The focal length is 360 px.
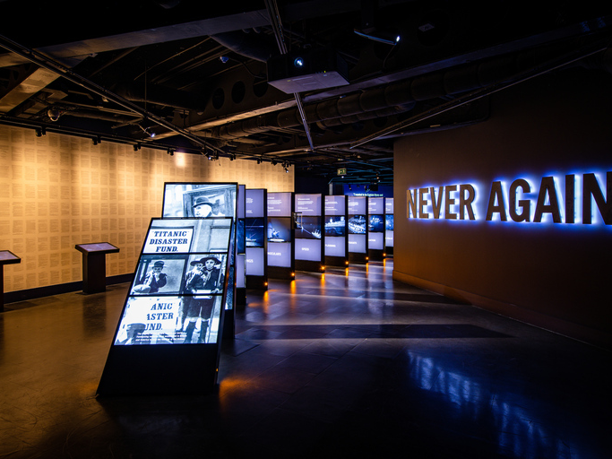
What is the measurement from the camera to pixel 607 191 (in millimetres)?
5295

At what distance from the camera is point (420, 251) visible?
378 inches

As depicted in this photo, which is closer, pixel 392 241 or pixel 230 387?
pixel 230 387

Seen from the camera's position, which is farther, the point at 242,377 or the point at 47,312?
the point at 47,312

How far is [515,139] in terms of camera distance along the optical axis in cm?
677

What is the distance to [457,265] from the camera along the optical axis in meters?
8.34

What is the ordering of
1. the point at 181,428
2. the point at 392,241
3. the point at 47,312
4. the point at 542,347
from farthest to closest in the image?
the point at 392,241, the point at 47,312, the point at 542,347, the point at 181,428

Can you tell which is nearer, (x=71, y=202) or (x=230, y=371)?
(x=230, y=371)

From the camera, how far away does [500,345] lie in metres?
5.40

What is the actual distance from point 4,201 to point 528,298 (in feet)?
35.4

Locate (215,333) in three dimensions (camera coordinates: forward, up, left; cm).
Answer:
(377, -108, 95)

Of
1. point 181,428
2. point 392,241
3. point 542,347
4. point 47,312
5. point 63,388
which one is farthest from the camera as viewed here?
point 392,241

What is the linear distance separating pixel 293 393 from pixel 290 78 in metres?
3.47

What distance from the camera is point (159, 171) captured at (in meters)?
11.0

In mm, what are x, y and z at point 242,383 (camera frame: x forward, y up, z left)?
(4070, -1730, 721)

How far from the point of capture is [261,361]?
15.4 feet

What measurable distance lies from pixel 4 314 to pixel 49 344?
2.71m

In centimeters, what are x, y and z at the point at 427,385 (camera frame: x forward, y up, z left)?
(409, -173, -135)

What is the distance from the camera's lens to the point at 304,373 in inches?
172

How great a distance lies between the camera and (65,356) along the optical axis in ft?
16.0

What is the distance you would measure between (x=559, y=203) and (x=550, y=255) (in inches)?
34.8

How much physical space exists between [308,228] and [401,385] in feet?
27.8

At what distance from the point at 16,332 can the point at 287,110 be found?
259 inches
